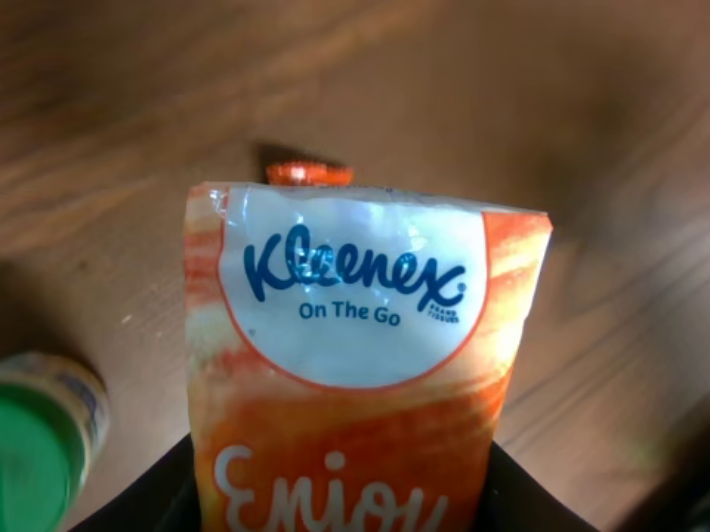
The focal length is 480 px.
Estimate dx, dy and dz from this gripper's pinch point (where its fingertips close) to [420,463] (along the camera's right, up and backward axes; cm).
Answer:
(1.5, 0.7, 2.9)

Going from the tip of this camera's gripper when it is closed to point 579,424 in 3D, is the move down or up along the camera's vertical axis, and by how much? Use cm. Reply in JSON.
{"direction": "down", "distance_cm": 8.0}

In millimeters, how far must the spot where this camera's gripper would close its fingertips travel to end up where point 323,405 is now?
35

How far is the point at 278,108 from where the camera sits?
10.69 inches

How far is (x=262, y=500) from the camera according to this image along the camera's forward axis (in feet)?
0.212

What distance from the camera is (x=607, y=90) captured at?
0.349 m

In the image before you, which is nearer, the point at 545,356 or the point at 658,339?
the point at 545,356

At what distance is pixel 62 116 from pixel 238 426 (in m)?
0.238

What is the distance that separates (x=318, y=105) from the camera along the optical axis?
11.00 inches

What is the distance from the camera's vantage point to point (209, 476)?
0.066 metres

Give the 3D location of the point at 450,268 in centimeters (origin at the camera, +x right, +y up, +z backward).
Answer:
(1.2, 0.0, -6.4)

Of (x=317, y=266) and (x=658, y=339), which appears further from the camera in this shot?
(x=658, y=339)

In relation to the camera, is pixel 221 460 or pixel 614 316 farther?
pixel 614 316

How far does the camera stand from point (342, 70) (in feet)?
0.930

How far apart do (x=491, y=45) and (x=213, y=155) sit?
0.639ft

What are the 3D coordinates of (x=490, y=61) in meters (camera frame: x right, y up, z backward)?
(0.088, 0.133, -0.317)

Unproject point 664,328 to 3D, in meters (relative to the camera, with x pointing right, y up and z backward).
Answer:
(0.233, -0.048, -0.372)

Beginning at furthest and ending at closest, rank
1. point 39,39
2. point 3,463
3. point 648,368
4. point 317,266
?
1. point 648,368
2. point 39,39
3. point 3,463
4. point 317,266

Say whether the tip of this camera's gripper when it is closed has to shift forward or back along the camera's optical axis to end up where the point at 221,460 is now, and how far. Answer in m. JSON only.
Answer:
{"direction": "back", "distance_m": 0.030}

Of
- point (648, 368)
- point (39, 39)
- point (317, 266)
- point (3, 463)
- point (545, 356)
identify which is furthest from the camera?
point (648, 368)

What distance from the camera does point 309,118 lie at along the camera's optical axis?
0.278 m

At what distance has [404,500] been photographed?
66 mm

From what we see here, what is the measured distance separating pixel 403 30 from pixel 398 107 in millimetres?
48

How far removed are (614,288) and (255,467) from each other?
1.160 feet

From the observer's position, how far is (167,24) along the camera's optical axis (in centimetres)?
25.1

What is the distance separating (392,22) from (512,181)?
0.416 feet
